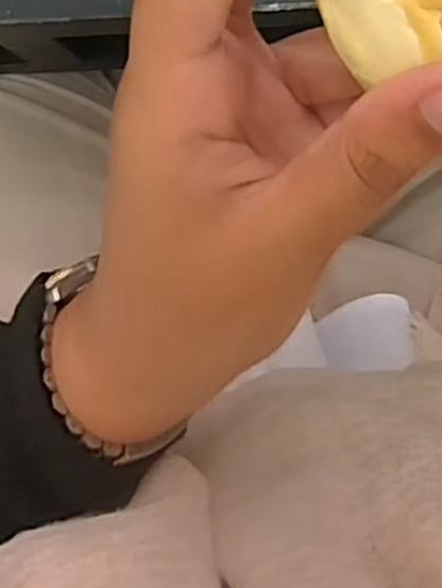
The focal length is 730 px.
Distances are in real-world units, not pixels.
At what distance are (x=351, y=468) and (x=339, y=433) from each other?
12 mm

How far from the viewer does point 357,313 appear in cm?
37.6

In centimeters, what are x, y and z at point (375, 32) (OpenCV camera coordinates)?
(2.8, -4.7, 12.6)

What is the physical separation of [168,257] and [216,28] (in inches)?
1.95

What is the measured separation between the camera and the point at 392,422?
0.236 m

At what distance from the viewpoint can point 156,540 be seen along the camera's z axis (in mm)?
193

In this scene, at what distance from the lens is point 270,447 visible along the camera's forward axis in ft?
0.804

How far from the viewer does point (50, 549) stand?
0.620ft

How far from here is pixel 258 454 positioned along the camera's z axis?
24.3cm

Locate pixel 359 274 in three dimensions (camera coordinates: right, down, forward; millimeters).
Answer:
(80, -14, 441)

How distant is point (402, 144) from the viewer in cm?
13.2

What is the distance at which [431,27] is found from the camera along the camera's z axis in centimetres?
13.4

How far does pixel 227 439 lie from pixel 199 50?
147 millimetres

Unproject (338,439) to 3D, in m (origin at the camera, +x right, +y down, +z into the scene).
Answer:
(0.035, 0.041, 0.239)

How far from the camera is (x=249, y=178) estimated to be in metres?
0.154

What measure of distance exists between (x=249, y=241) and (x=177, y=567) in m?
0.084
